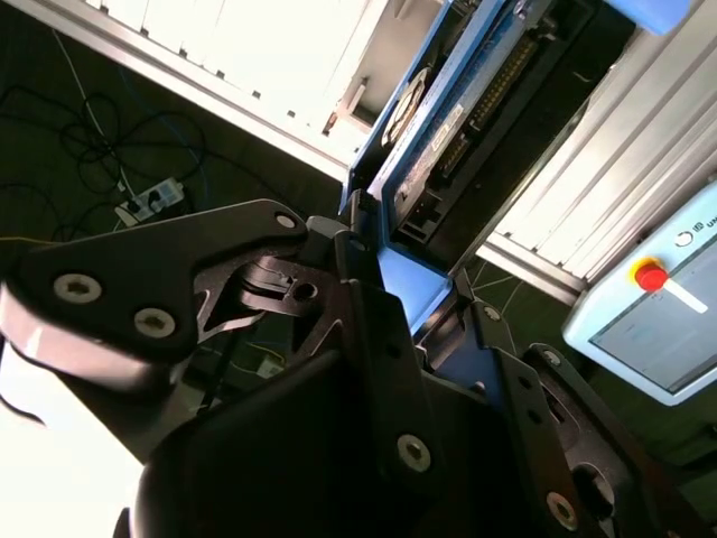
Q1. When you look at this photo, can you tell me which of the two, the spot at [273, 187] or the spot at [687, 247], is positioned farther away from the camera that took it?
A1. The spot at [273, 187] is farther.

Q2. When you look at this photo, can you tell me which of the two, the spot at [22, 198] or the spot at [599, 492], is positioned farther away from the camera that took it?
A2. The spot at [22, 198] is farther.

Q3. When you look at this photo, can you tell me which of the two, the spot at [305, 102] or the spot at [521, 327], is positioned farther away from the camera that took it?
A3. The spot at [521, 327] is farther.

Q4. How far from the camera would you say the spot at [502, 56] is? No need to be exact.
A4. The camera is 12 cm from the spot at [502, 56].

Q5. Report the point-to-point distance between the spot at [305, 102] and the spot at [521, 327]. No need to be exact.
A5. roughly 138 cm

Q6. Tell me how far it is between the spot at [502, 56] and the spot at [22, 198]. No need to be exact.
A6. Looks like 168 cm.

